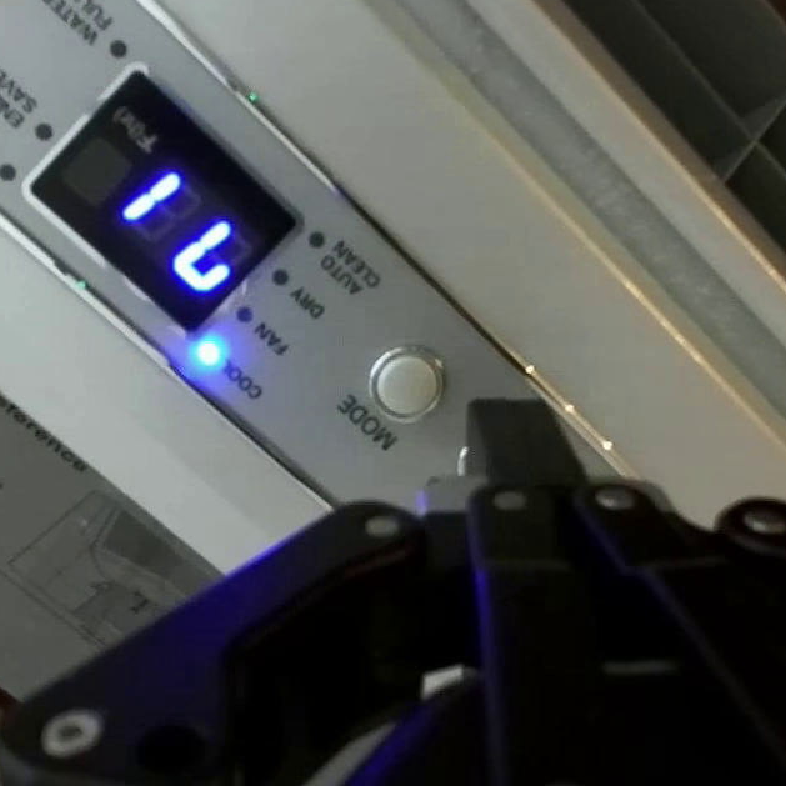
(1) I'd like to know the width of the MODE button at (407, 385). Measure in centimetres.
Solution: The MODE button at (407, 385): about 1.5 cm.
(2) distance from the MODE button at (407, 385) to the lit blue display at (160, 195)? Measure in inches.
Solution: roughly 2.3 in
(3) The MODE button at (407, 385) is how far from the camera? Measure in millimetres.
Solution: 179 mm.
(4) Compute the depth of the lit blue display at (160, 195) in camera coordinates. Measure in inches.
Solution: 6.6 in, roughly.
